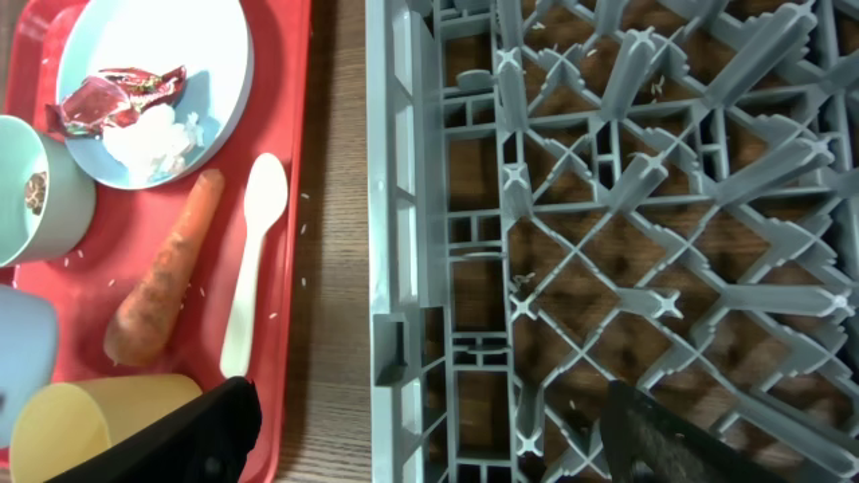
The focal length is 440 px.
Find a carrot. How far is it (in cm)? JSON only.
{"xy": [141, 324], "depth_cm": 29.4}
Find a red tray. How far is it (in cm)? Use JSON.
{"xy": [136, 213], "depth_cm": 34.5}
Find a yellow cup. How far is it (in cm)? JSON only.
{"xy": [82, 415], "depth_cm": 24.9}
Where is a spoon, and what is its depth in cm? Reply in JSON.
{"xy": [266, 193], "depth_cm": 30.6}
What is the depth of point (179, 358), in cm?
32.1
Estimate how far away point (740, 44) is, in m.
0.235
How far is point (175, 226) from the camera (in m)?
0.308
